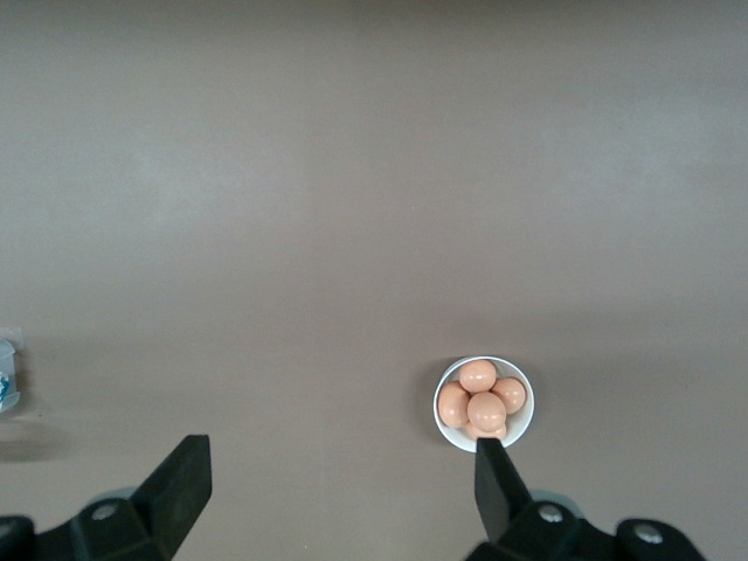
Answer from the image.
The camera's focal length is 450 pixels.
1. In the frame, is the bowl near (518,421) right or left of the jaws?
right
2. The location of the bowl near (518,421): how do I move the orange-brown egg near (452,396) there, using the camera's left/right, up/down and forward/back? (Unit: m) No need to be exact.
right by 0.08 m, down by 0.03 m and forward by 0.01 m
